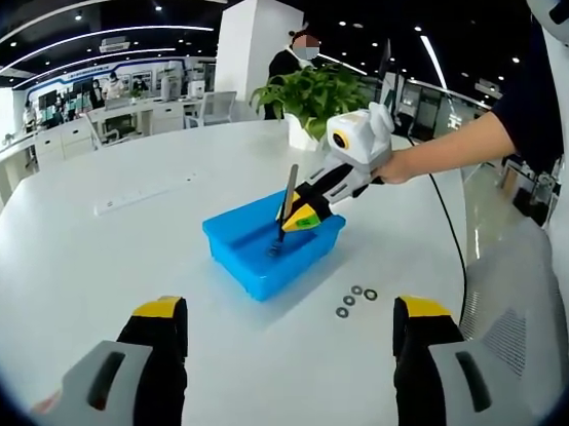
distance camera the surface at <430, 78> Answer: The surface at <430, 78> sits about 3.76 meters away.
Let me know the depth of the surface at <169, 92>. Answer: Looks like 2.58 meters.
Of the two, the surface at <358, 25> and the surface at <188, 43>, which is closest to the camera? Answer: The surface at <358, 25> is closest.
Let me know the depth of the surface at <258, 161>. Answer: Around 0.63 meters.
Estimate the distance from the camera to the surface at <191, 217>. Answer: Looks like 0.36 meters.
